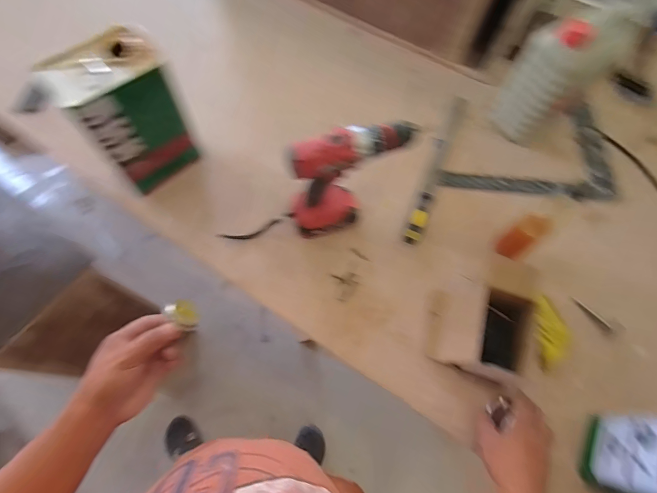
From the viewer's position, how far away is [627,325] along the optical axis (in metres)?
0.58

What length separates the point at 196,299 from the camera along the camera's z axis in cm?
134.3

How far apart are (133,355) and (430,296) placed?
0.45 m

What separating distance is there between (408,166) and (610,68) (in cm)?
64.7

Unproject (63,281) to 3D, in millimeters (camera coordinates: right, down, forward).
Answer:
(-511, 68, 672)

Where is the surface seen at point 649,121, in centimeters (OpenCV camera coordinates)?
(76.9, -29.9, 83.3)

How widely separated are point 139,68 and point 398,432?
3.653 ft

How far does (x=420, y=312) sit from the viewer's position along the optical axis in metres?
0.59

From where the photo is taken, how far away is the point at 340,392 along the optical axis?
116.9 centimetres

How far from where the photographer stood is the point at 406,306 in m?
0.60

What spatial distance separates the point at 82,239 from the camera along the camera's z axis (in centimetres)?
147.5

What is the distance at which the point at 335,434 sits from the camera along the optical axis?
1.15 meters

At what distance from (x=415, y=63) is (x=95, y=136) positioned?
0.63 m

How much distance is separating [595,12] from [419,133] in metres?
0.49

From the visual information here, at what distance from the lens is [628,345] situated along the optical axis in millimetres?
576

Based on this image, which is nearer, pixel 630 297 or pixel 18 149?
pixel 630 297

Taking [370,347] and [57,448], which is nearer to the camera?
[57,448]

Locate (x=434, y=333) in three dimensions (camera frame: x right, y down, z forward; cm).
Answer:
(17.5, 14.3, 57.5)

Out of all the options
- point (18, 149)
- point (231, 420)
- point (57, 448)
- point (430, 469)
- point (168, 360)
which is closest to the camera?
point (57, 448)

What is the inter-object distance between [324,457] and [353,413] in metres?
0.18

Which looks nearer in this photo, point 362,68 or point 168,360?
point 168,360

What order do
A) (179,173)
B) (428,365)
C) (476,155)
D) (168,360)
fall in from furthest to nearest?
(476,155)
(179,173)
(428,365)
(168,360)

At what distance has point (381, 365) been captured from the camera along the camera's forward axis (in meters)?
0.56
